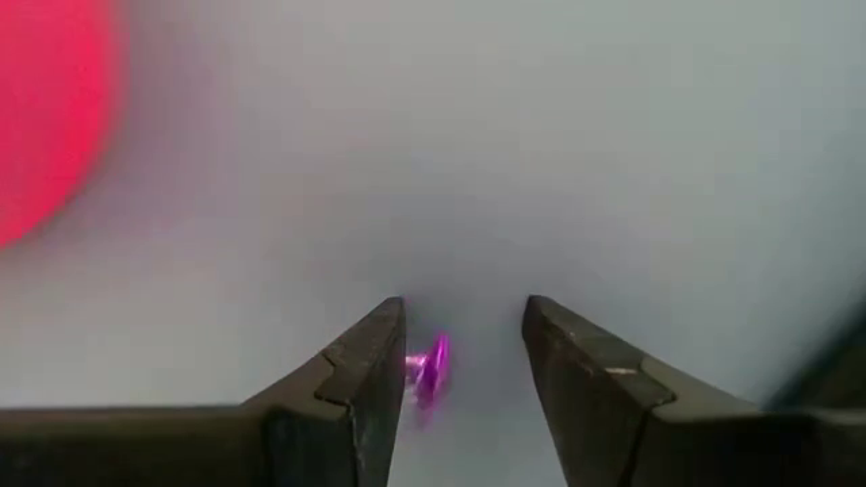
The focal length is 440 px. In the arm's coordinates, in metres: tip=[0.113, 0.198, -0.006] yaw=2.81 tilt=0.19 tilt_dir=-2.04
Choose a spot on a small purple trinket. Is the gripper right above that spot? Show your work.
Small purple trinket: at (425, 364)
Spot straight below the gripper: (471, 314)
Error right in the image ~ -0.012 m
Error up in the image ~ -0.012 m
Image right, in the arm's axes = (cos(yaw), sin(yaw)) = (cos(2.81), sin(2.81)) = (-0.946, 0.326)
Image up, in the arm's axes = (-sin(yaw), cos(yaw)) = (-0.326, -0.946)
Move = error right * image right + error up * image up = -0.012 * (-0.946, 0.326) + (-0.012) * (-0.326, -0.946) = (0.015, 0.007) m
New position = tip + move = (0.113, 0.198) + (0.015, 0.007) = (0.128, 0.205) m
Distance to move = sqrt(0.015**2 + 0.007**2) = 0.017 m
Lined up (within 0.02 m)? 0.017 < 0.02, so yes
